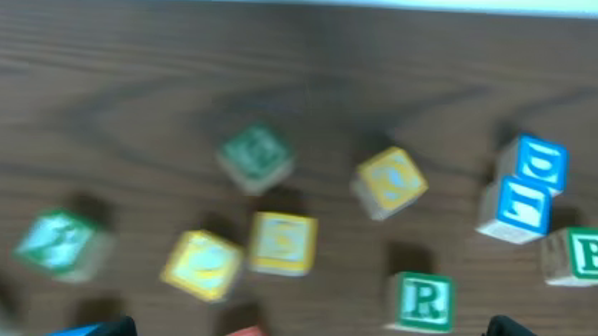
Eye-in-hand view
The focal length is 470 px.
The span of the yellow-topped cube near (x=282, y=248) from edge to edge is 3 cm.
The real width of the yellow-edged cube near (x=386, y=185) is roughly 4 cm.
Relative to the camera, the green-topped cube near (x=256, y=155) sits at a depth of 27 cm.
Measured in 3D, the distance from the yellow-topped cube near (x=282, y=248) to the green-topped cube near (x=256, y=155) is 6 cm.
